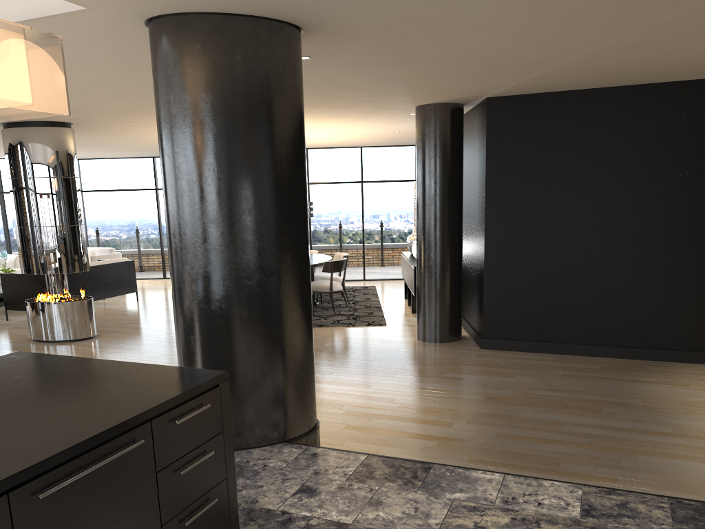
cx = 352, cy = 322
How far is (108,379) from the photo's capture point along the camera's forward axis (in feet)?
7.84

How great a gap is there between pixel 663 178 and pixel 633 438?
2.93 meters

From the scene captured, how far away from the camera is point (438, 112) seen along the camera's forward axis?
266 inches

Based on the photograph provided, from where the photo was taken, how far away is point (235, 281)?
3.58 metres

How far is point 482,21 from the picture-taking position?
3.59 meters

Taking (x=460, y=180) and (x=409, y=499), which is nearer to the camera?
(x=409, y=499)

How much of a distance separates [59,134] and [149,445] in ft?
21.9

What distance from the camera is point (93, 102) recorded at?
19.9ft

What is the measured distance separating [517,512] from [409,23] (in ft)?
9.18

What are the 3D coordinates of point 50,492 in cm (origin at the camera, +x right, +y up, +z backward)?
(-82, -46, -165)

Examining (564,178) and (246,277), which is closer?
(246,277)

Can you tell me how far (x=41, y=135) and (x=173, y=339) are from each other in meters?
2.91

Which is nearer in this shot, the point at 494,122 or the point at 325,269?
the point at 494,122

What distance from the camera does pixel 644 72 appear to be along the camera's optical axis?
5.30 meters

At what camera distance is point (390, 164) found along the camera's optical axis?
40.6 feet

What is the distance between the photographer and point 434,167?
6.88 meters

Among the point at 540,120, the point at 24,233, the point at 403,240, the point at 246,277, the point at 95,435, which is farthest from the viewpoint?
the point at 403,240

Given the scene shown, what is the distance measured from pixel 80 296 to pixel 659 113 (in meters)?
7.02

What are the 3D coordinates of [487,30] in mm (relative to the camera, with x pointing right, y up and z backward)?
(844, 1821, -3790)

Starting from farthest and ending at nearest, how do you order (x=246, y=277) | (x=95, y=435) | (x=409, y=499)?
(x=246, y=277) → (x=409, y=499) → (x=95, y=435)

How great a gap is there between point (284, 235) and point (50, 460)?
2.24 m

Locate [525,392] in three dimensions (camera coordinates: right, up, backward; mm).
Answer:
(1537, -623, -5396)

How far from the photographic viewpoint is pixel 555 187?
6325 millimetres
